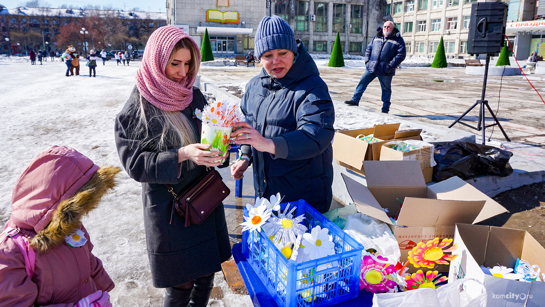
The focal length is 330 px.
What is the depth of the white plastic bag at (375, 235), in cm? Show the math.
Opposite edges: (343, 229), (400, 253)
Real size ≈ 33.7 cm
Size in pixels = √((400 − 343)² + (253 − 229)²) = 62 px
Depth = focal length × real size ÷ size in pixels = 330 × 33.7 ÷ 62 = 179.4 cm
